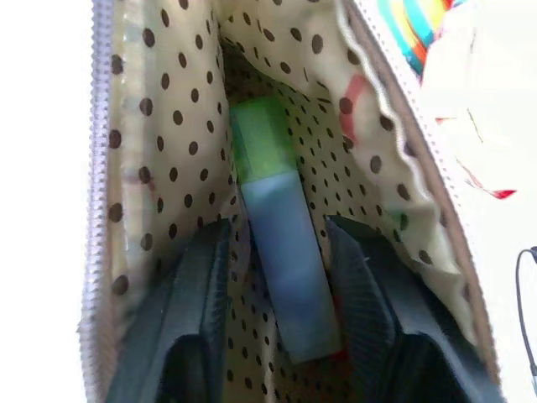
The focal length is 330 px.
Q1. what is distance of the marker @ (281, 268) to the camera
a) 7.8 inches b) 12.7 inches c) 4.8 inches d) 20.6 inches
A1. c)

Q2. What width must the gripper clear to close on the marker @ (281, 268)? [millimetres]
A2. 22 millimetres.

